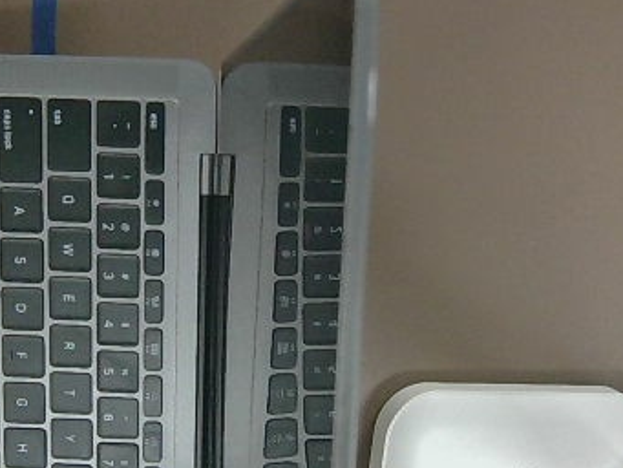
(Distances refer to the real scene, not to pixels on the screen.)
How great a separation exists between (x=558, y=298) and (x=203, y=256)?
0.800ft

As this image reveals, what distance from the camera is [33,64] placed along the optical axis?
1.009 ft

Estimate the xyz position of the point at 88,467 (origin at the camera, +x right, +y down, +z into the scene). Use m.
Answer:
(-0.089, 0.093, 0.327)

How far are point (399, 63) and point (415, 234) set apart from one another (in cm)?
8.7

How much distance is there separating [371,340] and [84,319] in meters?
0.17

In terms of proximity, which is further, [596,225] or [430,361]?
[596,225]

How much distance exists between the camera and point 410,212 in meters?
0.44

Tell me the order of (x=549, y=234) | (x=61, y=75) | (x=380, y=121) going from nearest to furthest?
(x=61, y=75)
(x=380, y=121)
(x=549, y=234)

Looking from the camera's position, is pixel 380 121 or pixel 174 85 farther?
pixel 380 121

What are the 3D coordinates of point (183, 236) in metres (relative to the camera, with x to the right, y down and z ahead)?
(-0.048, 0.001, 0.319)

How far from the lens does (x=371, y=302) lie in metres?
0.44

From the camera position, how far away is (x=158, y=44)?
1.267 ft

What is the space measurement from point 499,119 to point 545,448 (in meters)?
0.18

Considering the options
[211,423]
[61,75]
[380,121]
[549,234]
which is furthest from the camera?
[549,234]

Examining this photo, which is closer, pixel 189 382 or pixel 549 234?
pixel 189 382

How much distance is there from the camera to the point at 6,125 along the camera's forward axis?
12.13 inches

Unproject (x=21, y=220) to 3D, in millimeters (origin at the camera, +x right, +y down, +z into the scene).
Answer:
(-108, -5, 312)

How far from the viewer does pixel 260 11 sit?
0.40 metres

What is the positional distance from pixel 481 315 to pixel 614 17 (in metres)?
0.17

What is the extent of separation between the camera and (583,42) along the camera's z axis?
0.47m

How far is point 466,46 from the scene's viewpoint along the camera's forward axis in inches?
17.50

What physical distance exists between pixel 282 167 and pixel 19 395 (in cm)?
17.0

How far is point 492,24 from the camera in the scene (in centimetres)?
44.8
